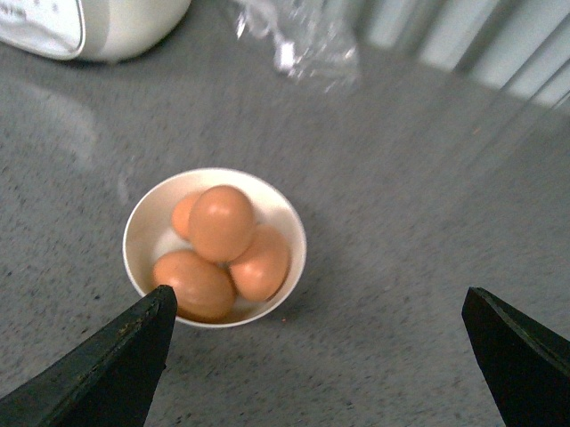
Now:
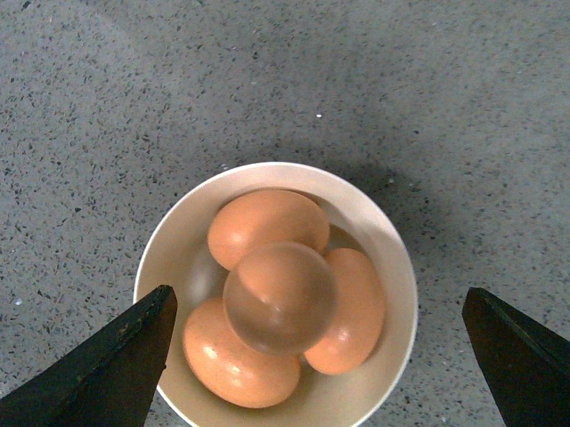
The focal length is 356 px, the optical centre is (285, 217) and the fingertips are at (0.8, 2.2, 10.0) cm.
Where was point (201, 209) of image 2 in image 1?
[168, 197]
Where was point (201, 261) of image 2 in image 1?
[166, 233]
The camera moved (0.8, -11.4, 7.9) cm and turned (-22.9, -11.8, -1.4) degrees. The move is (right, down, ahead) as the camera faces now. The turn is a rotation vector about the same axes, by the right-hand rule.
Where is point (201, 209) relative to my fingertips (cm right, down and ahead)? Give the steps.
Same point in image 1: (168, 197)
Lens distortion: small
With the camera's turn undone = (168, 197) rotated by (22.9, 11.8, 1.4) degrees = (240, 45)
Disparity in y = 45 - 209 = -164 px
Pixels from centre = 45 - 217 = -172 px
Depth = (focal length * move down - pixels from centre * move ahead) / disparity = (356 * (-11.4) - (-172) * 7.9) / (-164) = (-4058.4 - (-1358.8)) / (-164) = -2699.6 / (-164) = 16.5 cm
Right of the camera = (x - centre x) * depth / focal length = (201 - 285) * 16.5 / 356 = -3.9 cm
Down from the camera = (y - centre y) * depth / focal length = (209 - 217) * 16.5 / 356 = -0.4 cm
From the fingertips = (right, down, depth) - fingertips = (-3.9, -0.4, 16.5) - (0.8, 2.2, 10.0) = (-4.7, -2.6, 6.5) cm
Would the fingertips close on that exact spot? no
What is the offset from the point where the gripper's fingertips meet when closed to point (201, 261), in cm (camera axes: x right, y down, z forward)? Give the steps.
Same point in image 1: (166, 233)
Lens distortion: small
With the camera's turn undone = (166, 233) rotated by (22.9, 11.8, 1.4) degrees = (241, 85)
Disparity in y = 85 - 261 = -176 px
Pixels from centre = 85 - 217 = -132 px
Depth = (focal length * move down - pixels from centre * move ahead) / disparity = (356 * (-11.4) - (-132) * 7.9) / (-176) = (-4058.4 - (-1042.8)) / (-176) = -3015.6 / (-176) = 17.1 cm
Right of the camera = (x - centre x) * depth / focal length = (201 - 285) * 17.1 / 356 = -4.0 cm
Down from the camera = (y - centre y) * depth / focal length = (261 - 217) * 17.1 / 356 = 2.1 cm
From the fingertips = (right, down, depth) - fingertips = (-4.0, 2.1, 17.1) - (0.8, 2.2, 10.0) = (-4.8, -0.1, 7.1) cm
Would the fingertips close on that exact spot? no
